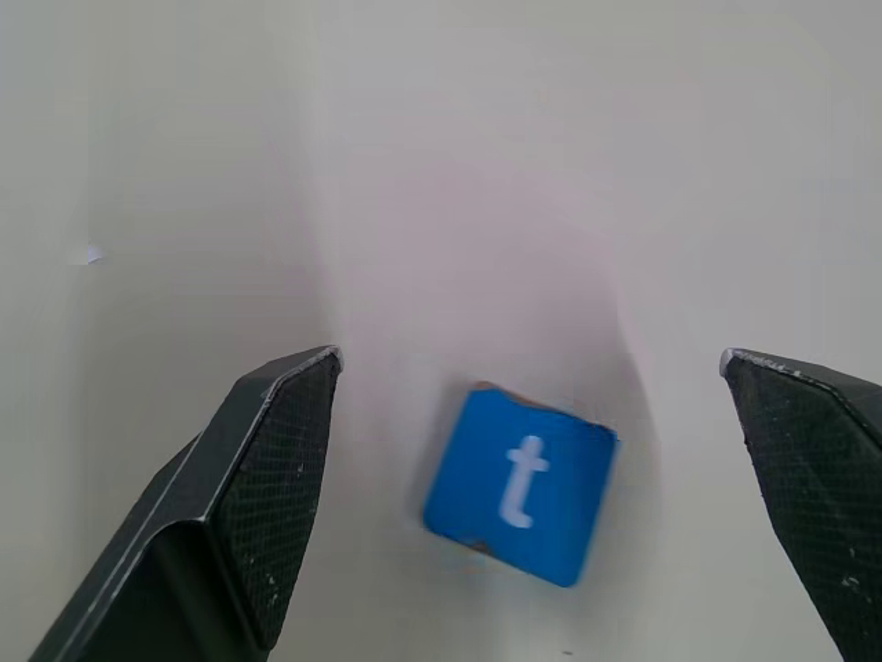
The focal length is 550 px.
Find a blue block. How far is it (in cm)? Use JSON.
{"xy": [518, 486], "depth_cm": 10.0}
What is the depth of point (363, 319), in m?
0.122
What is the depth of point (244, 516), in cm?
6.3
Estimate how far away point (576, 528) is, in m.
0.098
